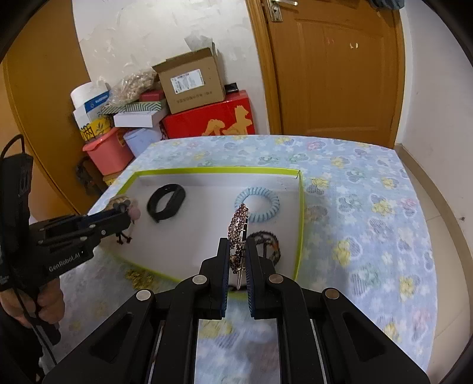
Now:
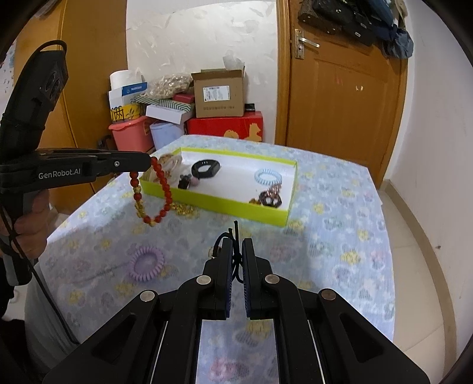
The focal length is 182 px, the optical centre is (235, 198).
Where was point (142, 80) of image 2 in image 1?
[108, 88]
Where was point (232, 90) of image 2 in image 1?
[204, 74]
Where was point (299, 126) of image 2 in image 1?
[294, 99]
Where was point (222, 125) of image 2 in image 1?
[203, 116]
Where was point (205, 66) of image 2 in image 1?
[171, 54]
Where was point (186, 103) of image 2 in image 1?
[155, 101]
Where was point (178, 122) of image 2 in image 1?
[150, 125]
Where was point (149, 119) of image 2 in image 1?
[121, 129]
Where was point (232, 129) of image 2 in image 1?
[215, 117]
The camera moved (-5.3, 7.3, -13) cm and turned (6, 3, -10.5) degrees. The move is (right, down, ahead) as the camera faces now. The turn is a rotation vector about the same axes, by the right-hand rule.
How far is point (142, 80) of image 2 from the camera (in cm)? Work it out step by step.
In image 1: (108, 88)
Lens distortion: too large to triangulate
Depth ≈ 87.4 cm
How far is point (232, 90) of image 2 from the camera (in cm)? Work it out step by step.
In image 1: (204, 74)
Lens distortion: too large to triangulate
Depth ≈ 77.5 cm
